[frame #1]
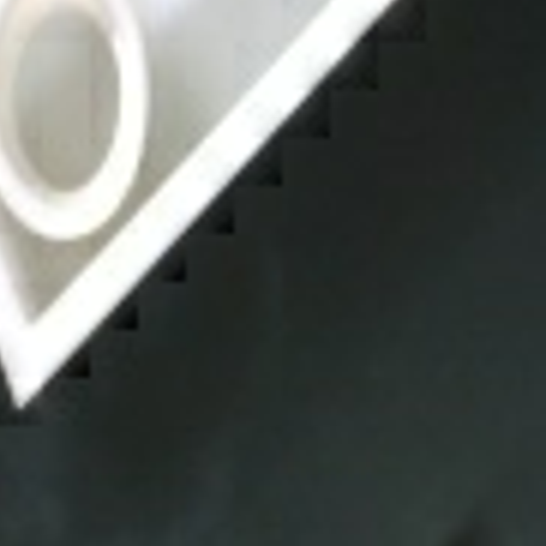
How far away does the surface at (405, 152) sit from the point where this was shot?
Around 22.2 centimeters
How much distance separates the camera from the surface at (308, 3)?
Around 21.5 centimeters
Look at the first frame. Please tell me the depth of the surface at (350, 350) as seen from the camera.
Around 22.0 centimeters
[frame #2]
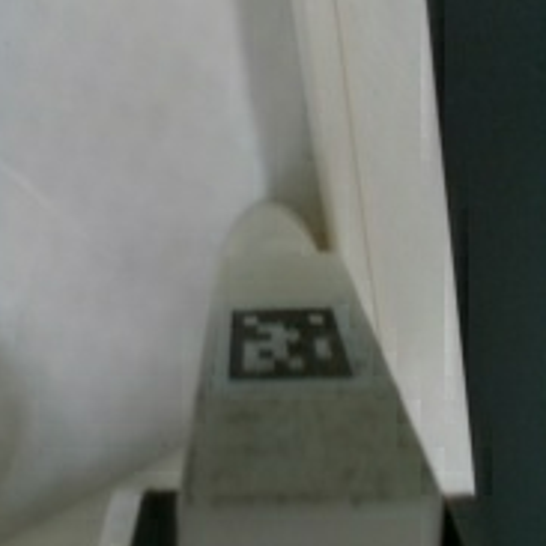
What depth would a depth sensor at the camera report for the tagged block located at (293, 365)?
Around 8.0 centimeters
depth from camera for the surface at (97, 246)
Around 13.8 centimeters
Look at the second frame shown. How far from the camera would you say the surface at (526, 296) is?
Around 15.7 centimeters
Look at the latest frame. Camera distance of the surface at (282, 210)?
Around 13.6 centimeters
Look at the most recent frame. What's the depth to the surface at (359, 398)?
Around 7.3 centimeters
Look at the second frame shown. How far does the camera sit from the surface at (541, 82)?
Around 14.7 centimeters
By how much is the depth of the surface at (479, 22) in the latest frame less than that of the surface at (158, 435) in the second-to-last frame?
7.2 centimeters
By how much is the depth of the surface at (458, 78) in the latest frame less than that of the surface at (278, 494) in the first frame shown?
7.5 centimeters
